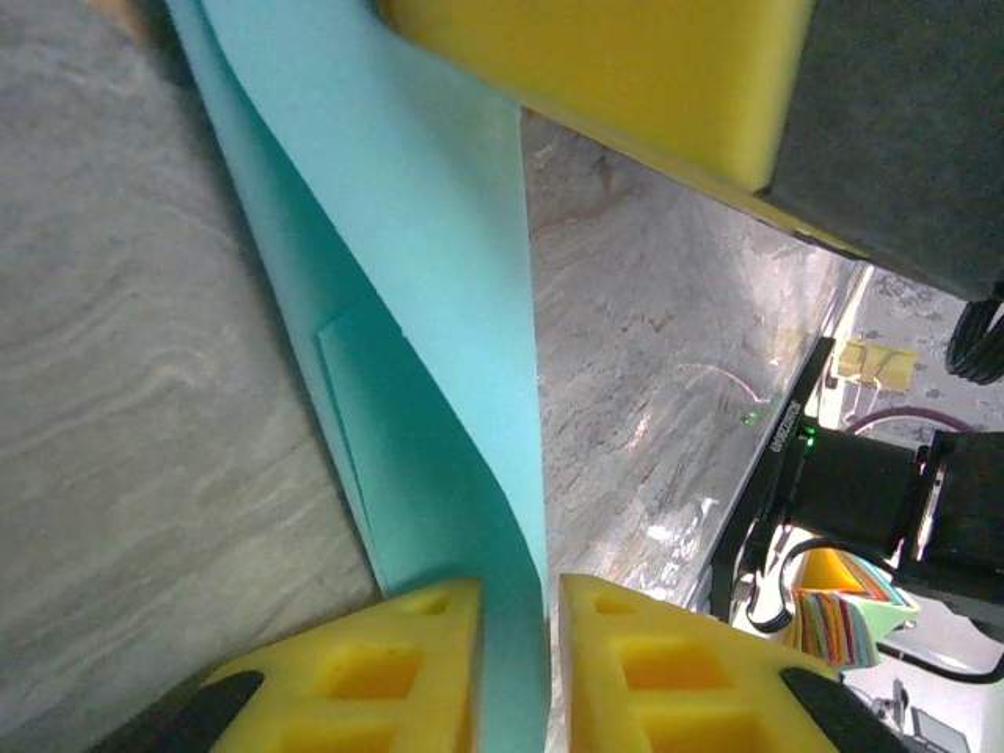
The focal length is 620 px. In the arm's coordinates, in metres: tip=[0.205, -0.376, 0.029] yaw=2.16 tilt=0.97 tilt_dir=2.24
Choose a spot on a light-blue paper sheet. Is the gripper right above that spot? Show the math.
Light-blue paper sheet: at (374, 163)
Where the gripper would land: (518, 609)
Offset right in the picture ≈ -0.013 m
Offset up in the picture ≈ 0.064 m
Picture right, in the arm's axes = (cos(yaw), sin(yaw)) = (cos(2.16), sin(2.16)) = (-0.556, 0.831)
Picture up, in the arm's axes = (-sin(yaw), cos(yaw)) = (-0.831, -0.556)
Move = offset right × picture right + offset up × picture up = -0.013 × (-0.556, 0.831) + 0.064 × (-0.831, -0.556) = (-0.046, -0.046) m
Goal = tip + move = (0.205, -0.376) + (-0.046, -0.046) = (0.159, -0.422) m
Distance to move = √((-0.046)² + (-0.046)²) = 0.065 m
Lined up (within 0.02 m)? 0.065 ≥ 0.02, so no
